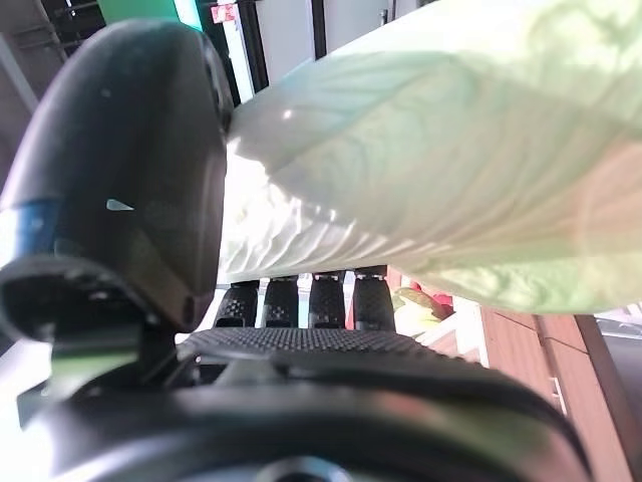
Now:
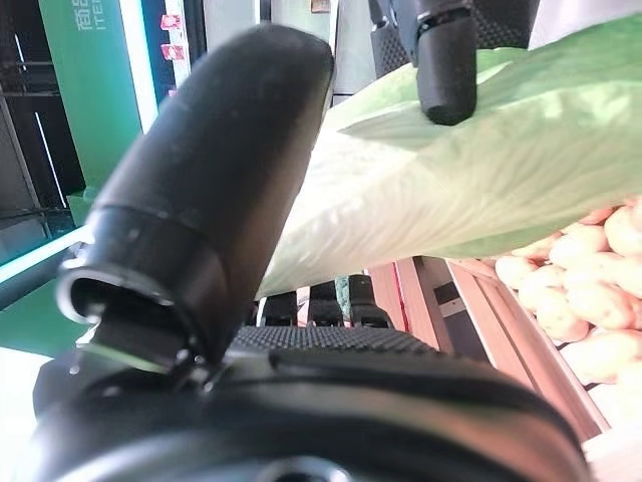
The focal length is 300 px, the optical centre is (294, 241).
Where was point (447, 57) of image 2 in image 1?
out of view
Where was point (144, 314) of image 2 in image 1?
on the gripper
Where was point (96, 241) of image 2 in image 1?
moved
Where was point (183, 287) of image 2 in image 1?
on the gripper
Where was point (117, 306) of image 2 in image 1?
on the gripper
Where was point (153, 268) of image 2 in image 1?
on the gripper
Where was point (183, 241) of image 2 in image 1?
on the gripper
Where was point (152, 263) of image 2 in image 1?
on the gripper
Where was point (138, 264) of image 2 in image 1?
on the gripper
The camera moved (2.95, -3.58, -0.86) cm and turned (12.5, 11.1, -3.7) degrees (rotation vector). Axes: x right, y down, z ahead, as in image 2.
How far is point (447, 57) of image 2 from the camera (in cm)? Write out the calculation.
Same point in image 1: out of view, so can't triangulate
Estimated depth ~ 12.1 cm
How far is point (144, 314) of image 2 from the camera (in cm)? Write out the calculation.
Same point in image 1: it moves with the camera, so can't triangulate
Estimated depth ~ 5.3 cm
